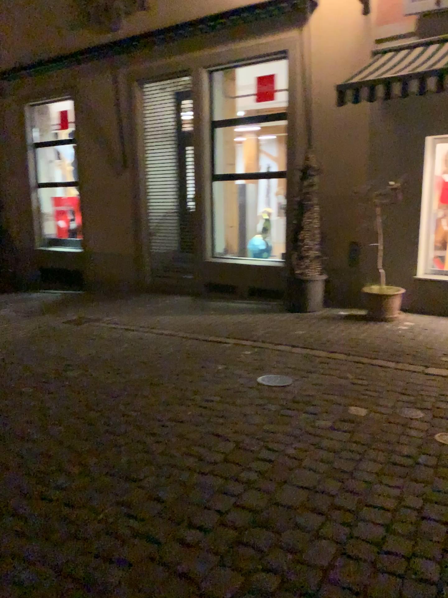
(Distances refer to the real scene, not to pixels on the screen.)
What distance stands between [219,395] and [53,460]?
1.40 meters

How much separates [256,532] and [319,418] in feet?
4.46

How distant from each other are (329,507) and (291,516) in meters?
0.20

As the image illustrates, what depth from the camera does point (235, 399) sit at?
3721mm

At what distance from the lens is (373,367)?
448cm

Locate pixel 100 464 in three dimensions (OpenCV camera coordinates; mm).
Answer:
(-677, 950, 2715)

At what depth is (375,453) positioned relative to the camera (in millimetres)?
2887

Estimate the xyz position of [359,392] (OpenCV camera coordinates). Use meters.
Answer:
(1.07, 0.79, 3.88)

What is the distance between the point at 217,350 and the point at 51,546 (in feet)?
9.80

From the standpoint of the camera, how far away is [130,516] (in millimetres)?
2244

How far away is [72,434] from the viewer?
3111 mm

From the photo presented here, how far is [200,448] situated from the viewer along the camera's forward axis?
9.56 feet

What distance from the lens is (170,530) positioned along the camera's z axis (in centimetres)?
214

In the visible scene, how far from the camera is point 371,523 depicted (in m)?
2.20

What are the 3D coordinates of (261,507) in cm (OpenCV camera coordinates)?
(18, 101, 232)

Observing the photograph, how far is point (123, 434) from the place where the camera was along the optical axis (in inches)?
122
